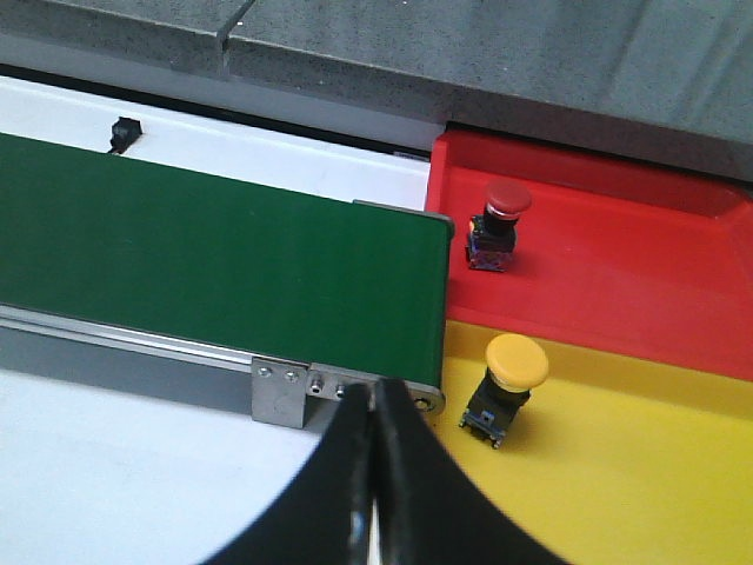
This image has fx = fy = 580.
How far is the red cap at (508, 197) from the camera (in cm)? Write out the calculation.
Actual span ~ 3.5 cm
Opposite edges: (486, 195), (530, 200)
Span in the image = sqrt((530 - 486)**2 + (200 - 195)**2) = 44 px
Depth = focal length * actual span / span in the image = 580 * 3.5 / 44 = 46.1 cm
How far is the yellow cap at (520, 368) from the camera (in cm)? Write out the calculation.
Actual span ~ 3.6 cm
Opposite edges: (503, 334), (530, 388)
Span in the image = sqrt((530 - 503)**2 + (388 - 334)**2) = 60 px
Depth = focal length * actual span / span in the image = 580 * 3.6 / 60 = 34.8 cm
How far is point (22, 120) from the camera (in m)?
0.568
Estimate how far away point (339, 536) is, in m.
0.066
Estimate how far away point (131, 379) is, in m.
0.388
